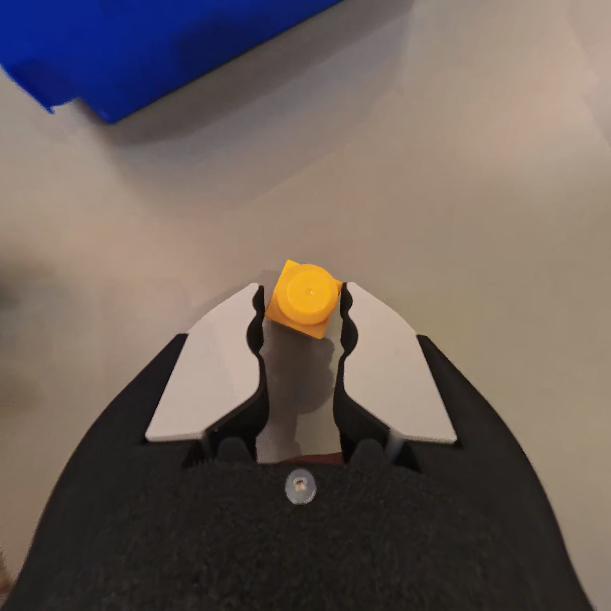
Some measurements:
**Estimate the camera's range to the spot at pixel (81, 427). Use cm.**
Its depth is about 15.5 cm.

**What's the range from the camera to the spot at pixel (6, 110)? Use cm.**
The depth is 16.6 cm.

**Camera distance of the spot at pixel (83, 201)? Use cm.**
16.5 cm, roughly.

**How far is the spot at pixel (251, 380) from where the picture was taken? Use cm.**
7.5 cm from the camera.

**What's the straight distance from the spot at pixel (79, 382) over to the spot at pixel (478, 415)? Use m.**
Around 0.202 m, point to point.

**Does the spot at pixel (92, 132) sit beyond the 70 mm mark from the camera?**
yes

